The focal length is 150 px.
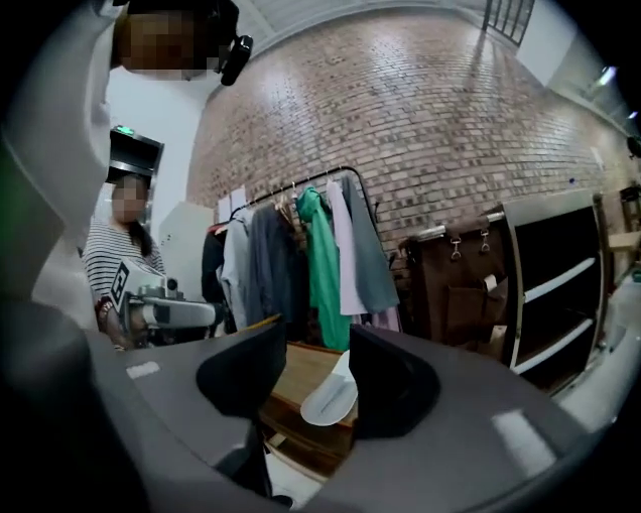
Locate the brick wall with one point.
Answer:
[430,119]

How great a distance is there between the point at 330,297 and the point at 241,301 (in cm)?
40.0

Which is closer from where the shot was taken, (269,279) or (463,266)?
(463,266)

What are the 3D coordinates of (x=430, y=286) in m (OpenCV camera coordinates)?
(0.359, 0.102, 0.432)

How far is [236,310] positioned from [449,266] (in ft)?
2.76

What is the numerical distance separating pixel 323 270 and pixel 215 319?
1.443ft

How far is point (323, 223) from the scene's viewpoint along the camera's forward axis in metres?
0.57

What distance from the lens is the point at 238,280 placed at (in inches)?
25.39

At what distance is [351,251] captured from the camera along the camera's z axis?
498mm

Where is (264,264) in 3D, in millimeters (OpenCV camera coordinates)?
(-251, 37, 664)

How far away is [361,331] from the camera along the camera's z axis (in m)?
0.08

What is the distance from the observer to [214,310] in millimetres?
150

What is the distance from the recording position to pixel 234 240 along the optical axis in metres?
0.68

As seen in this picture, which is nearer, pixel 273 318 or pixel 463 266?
pixel 463 266

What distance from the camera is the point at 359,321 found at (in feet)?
1.69

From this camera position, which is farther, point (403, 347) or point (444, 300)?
point (444, 300)

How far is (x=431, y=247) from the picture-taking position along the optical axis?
42.9cm

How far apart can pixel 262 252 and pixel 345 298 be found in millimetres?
416
